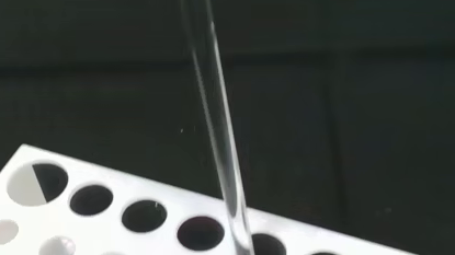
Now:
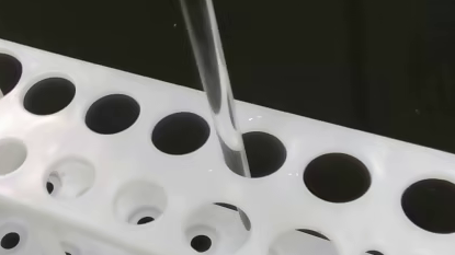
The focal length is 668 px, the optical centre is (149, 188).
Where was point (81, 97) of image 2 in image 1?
[118, 202]
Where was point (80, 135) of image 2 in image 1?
[119, 233]
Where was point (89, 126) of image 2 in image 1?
[125, 226]
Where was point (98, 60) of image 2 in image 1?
[115, 159]
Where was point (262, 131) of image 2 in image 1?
[267, 233]
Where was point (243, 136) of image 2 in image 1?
[252, 237]
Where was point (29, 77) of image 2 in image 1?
[73, 184]
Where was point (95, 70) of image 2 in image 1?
[128, 179]
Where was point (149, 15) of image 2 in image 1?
[159, 120]
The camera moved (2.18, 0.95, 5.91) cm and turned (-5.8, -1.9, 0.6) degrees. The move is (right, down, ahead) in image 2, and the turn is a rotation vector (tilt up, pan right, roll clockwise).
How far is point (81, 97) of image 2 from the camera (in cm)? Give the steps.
Match in image 1: (118, 202)
Lens distortion: small
With the camera's turn undone = (118, 202) rotated by (5.8, 1.9, -0.6) degrees = (140, 134)
Parallax in x = 140 - 81 = 59 px
Pixels from centre = 140 - 149 = -9 px
Depth = (focal length * move right - pixels from centre * move ahead) / parallax = (668 * 2.18 - (-9) * 5.91) / 59 = (1456.24 - (-53.19)) / 59 = 1509.43 / 59 = 25.6 cm
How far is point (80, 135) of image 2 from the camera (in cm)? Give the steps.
Match in image 1: (119, 233)
Lens distortion: small
With the camera's turn undone = (119, 233) rotated by (5.8, 1.9, -0.6) degrees = (141, 165)
Parallax in x = 141 - 80 = 61 px
Pixels from centre = 141 - 149 = -8 px
Depth = (focal length * move right - pixels from centre * move ahead) / parallax = (668 * 2.18 - (-8) * 5.91) / 61 = (1456.24 - (-47.28)) / 61 = 1503.52 / 61 = 24.6 cm
